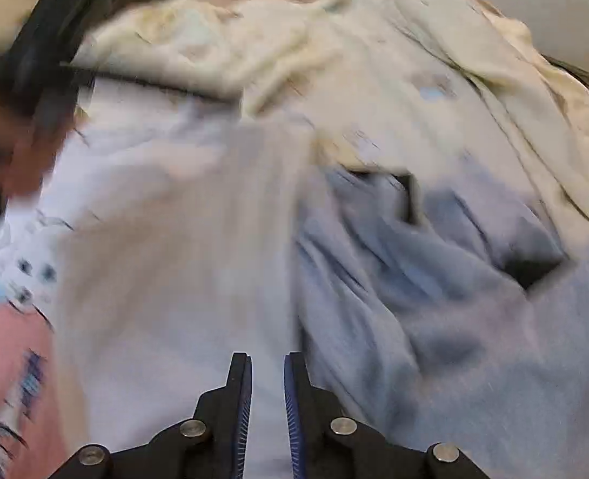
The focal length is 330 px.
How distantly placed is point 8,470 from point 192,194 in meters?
0.27

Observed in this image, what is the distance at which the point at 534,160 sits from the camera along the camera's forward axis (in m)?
0.21

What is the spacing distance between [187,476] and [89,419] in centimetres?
15.4

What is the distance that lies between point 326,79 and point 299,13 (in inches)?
7.59

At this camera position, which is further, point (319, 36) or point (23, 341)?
point (319, 36)

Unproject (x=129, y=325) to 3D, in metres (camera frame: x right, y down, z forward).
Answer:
(-0.105, 0.054, 0.188)

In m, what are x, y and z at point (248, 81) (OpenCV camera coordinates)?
(-0.043, -0.159, 0.306)

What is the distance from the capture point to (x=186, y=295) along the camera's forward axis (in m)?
0.19

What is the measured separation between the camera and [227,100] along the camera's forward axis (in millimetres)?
296

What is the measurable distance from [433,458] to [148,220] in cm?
23.0

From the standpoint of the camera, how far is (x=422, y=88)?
272 mm

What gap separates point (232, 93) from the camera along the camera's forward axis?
0.985 feet

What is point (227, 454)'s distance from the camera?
0.06 metres

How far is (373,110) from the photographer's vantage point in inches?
10.42

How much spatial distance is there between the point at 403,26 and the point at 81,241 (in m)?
0.41

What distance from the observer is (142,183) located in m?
0.25

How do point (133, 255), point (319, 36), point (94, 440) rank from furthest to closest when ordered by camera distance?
point (319, 36), point (133, 255), point (94, 440)

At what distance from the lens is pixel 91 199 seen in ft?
0.84

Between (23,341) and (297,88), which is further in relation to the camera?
(297,88)

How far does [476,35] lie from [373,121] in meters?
0.17

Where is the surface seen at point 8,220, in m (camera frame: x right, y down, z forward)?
(-0.316, -0.031, 0.271)

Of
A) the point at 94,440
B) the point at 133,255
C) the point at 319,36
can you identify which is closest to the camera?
the point at 94,440

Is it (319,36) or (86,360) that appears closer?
(86,360)
